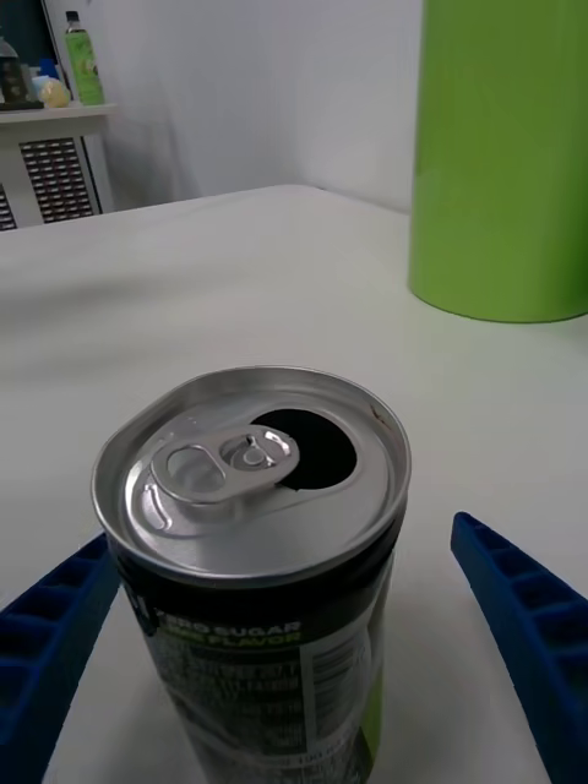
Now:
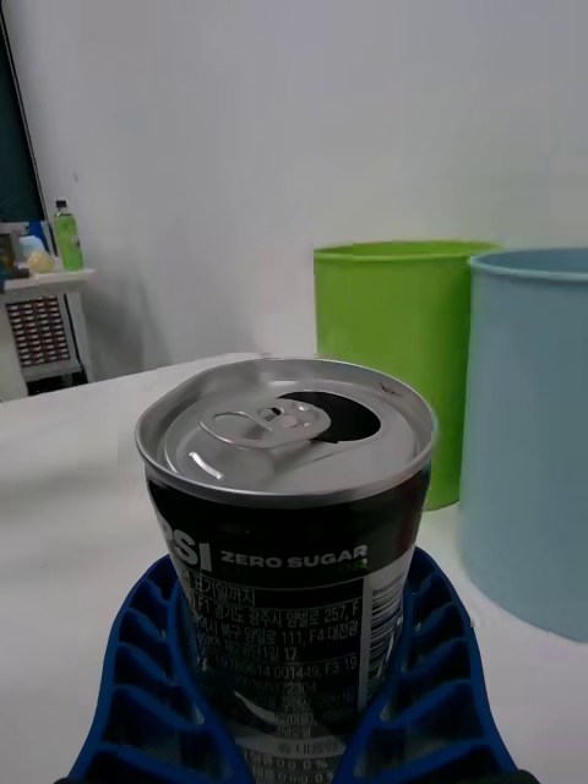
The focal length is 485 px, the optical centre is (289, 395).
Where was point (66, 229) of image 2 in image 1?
[80, 50]
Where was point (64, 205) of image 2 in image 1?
[76, 18]
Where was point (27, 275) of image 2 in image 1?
[41, 108]
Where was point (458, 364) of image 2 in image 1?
out of view
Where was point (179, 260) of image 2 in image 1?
[214, 80]
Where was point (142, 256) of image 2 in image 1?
[170, 86]
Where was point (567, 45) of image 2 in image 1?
out of view
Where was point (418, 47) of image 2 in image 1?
out of view
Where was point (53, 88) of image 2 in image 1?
out of view
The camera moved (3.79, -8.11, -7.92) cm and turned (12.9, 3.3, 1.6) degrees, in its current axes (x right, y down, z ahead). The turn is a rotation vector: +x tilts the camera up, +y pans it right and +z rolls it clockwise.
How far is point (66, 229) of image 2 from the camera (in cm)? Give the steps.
In image 1: (80, 50)
Lens distortion: too large to triangulate
Depth by eye ≈ 145.7 cm
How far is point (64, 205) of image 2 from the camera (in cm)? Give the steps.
In image 1: (76, 18)
Lens distortion: too large to triangulate
Depth by eye ≈ 145.7 cm
